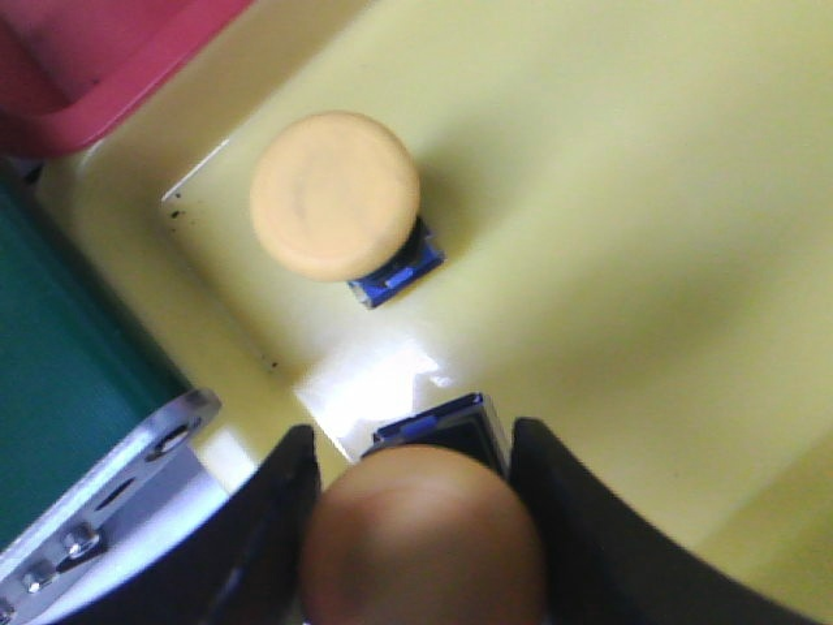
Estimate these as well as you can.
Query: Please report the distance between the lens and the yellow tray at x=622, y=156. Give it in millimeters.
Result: It's roughly 208 millimeters from the lens.
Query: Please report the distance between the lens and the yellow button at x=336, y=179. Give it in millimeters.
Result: It's roughly 142 millimeters from the lens.
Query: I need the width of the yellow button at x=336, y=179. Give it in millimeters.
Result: Around 38 millimeters across.
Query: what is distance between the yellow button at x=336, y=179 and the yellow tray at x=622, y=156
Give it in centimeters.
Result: Around 10.9 centimeters, point to point.
